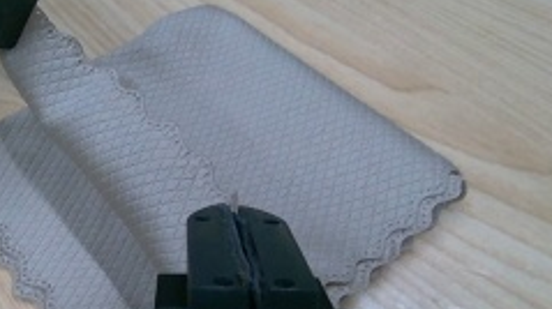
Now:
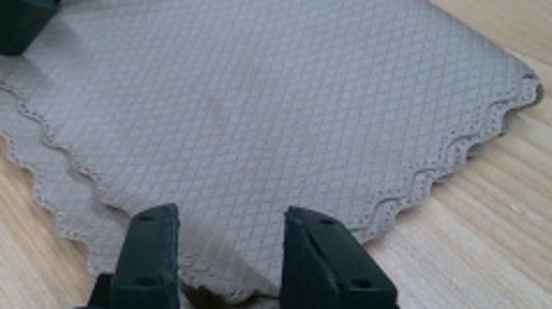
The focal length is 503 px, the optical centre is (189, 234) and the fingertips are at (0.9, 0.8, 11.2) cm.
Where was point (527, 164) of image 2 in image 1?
[452, 257]
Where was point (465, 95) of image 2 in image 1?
[399, 190]
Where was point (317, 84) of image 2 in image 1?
[268, 178]
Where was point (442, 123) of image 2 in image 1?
[380, 216]
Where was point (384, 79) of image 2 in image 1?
[328, 175]
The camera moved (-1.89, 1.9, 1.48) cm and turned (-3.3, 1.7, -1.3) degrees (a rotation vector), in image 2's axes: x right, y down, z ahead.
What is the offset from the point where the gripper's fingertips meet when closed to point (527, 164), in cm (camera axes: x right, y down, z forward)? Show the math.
Same point in image 1: (452, 257)
Lens distortion: small
Corrected for the turn = (452, 257) rotated by (3.3, -1.7, 1.3) degrees = (433, 234)
Disparity in x = 433 − 527 = -94 px
Pixels from centre = 433 − 189 = 244 px
Depth = (focal length × move right − pixels from centre × move ahead) / disparity = (503 × (-1.89) − 244 × 1.48) / (-94) = (-950.67 − 361.12) / (-94) = -1311.79 / (-94) = 14.0 cm
Right of the camera = (x − centre x) × depth / focal length = (527 − 189) × 14.0 / 503 = 9.4 cm
Down from the camera = (y − centre y) × depth / focal length = (164 − 234) × 14.0 / 503 = -1.9 cm
From the fingertips = (right, down, depth) − fingertips = (9.4, -1.9, 14.0) − (0.9, 0.8, 11.2) = (8.5, -2.7, 2.8) cm
Between the fingers? no
